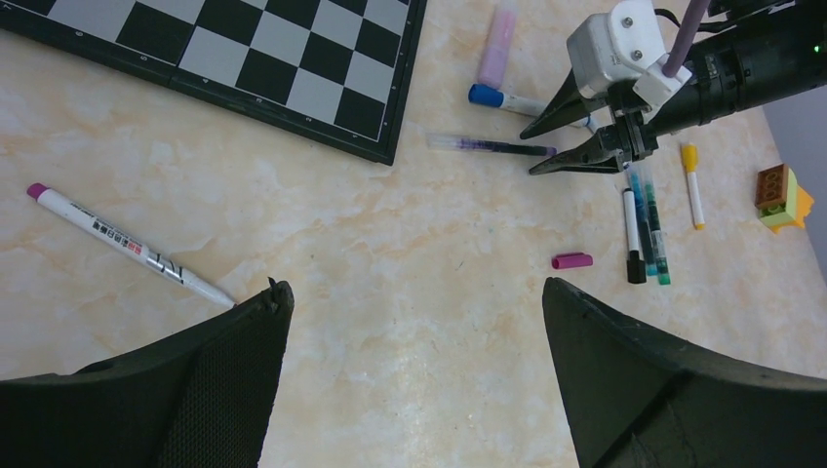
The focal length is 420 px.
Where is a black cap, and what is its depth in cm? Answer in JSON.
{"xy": [636, 265], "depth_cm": 42.4}
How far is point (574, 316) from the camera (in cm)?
11.7
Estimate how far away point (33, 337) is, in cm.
22.7
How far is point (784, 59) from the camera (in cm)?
26.4
